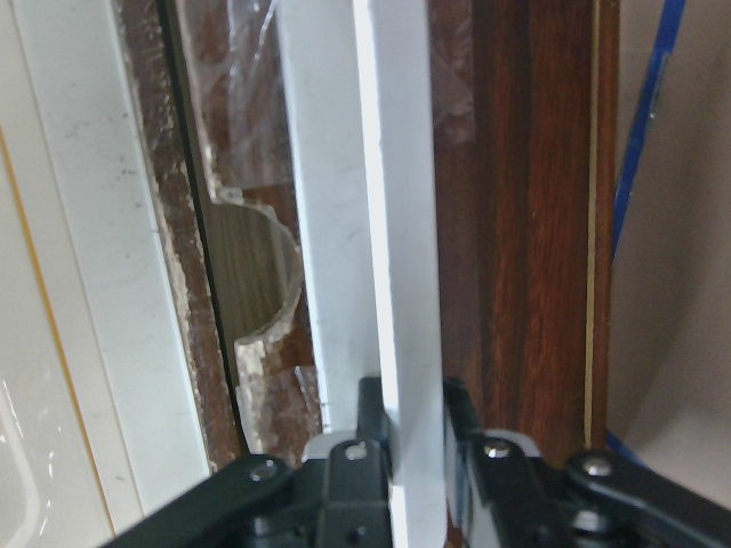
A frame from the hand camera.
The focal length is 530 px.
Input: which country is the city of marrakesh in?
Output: marrakesh is in morocco.
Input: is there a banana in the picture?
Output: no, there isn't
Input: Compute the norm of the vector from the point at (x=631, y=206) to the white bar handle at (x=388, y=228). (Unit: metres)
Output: From the point at (x=631, y=206) to the white bar handle at (x=388, y=228) it is 0.175 meters.
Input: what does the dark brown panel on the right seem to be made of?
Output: it looks like wood or something with a wood-grain finish.
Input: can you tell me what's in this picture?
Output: a black gripper is around a long white bar in front of dark brown wood-look panels, with a rounded cutout to the left and some blue tape on the right.
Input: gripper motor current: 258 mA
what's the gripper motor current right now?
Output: the gripper motor current is 258 mA.
